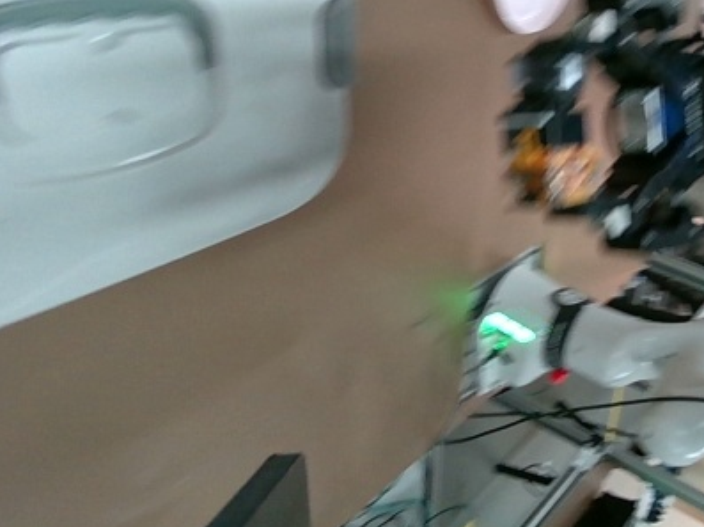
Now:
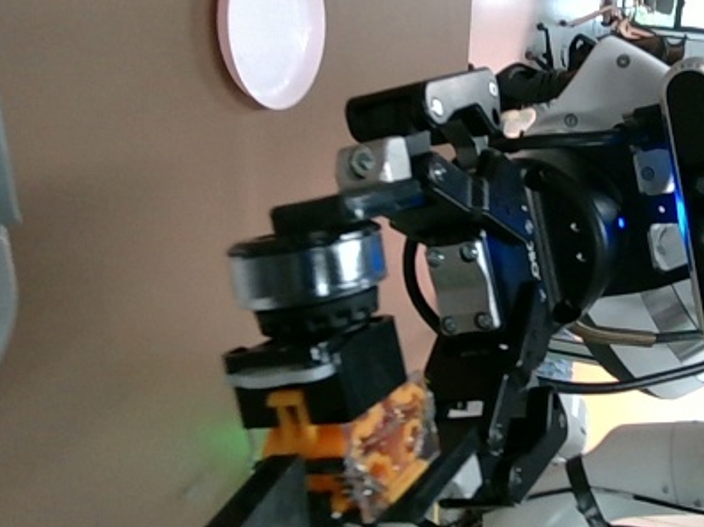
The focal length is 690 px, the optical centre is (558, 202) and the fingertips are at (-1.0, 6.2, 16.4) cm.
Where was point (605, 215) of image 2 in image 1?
out of view
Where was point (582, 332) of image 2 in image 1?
out of view
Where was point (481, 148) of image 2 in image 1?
[664, 38]
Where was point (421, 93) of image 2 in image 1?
out of view
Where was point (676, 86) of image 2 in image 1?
out of view
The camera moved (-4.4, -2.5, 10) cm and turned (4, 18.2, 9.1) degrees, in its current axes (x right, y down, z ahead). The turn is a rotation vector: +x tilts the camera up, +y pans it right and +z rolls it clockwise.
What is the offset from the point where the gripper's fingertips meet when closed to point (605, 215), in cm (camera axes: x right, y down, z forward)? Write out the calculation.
Match in image 1: out of view, so can't triangulate
Depth by eye ≈ 23.0 cm
Right of the camera = (x - centre x) × depth / focal length = (605 - 558) × 23.0 / 690 = 1.6 cm
Down from the camera = (y - centre y) × depth / focal length = (215 - 202) × 23.0 / 690 = 0.4 cm
Offset = (right, down, depth) - fingertips = (1.6, 0.4, 23.0) - (-1.0, 6.2, 16.4) = (2.6, -5.8, 6.6) cm
Between the fingers? no
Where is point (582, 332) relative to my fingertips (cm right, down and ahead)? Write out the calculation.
Match in image 1: out of view, so can't triangulate
Depth by eye ≈ 25.3 cm
Right of the camera = (x - centre x) × depth / focal length = (582 - 558) × 25.3 / 690 = 0.9 cm
Down from the camera = (y - centre y) × depth / focal length = (332 - 202) × 25.3 / 690 = 4.8 cm
Offset = (right, down, depth) - fingertips = (0.9, 4.8, 25.3) - (-1.0, 6.2, 16.4) = (1.9, -1.4, 8.9) cm
Between the fingers? no
